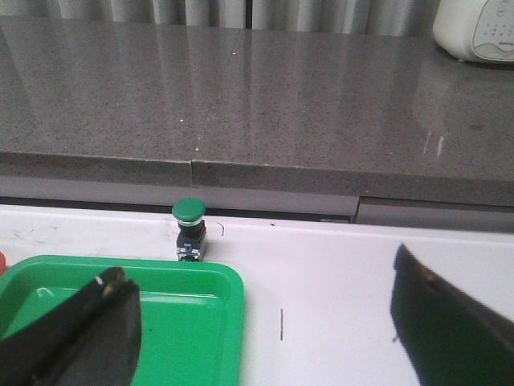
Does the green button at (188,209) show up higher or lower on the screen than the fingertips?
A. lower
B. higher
B.
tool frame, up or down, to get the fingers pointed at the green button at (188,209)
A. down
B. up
A.
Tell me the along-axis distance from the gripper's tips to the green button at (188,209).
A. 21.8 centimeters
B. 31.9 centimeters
B.
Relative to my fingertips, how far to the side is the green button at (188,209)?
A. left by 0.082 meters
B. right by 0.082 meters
A.
